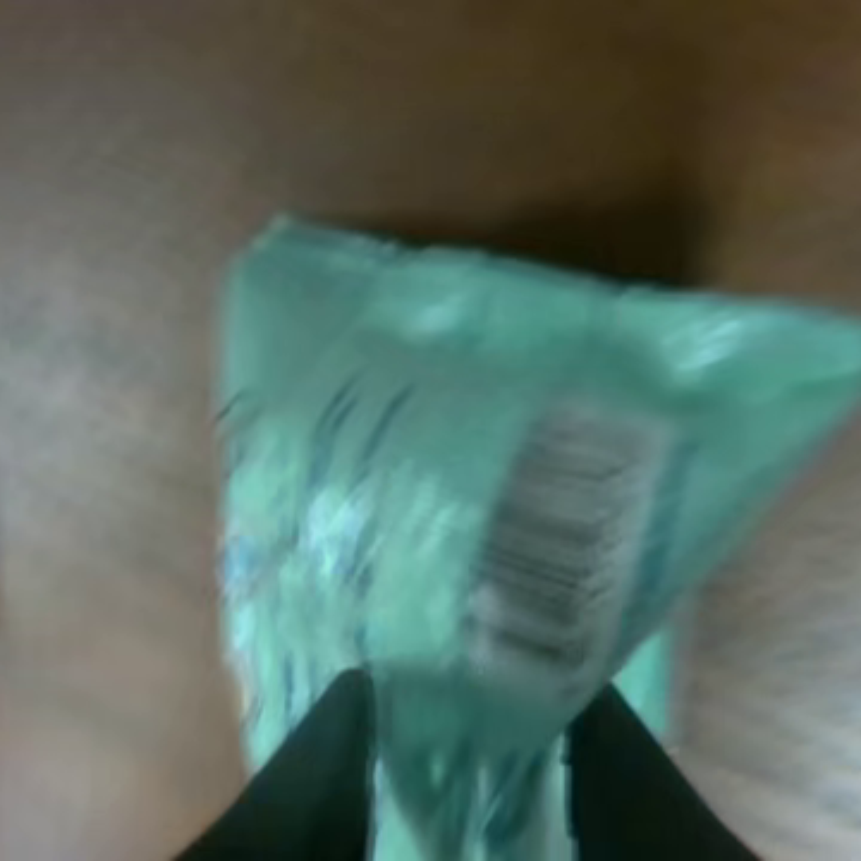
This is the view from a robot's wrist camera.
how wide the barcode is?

1.5 centimetres

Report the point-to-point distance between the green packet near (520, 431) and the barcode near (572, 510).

1.0 centimetres

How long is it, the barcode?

2.8 centimetres

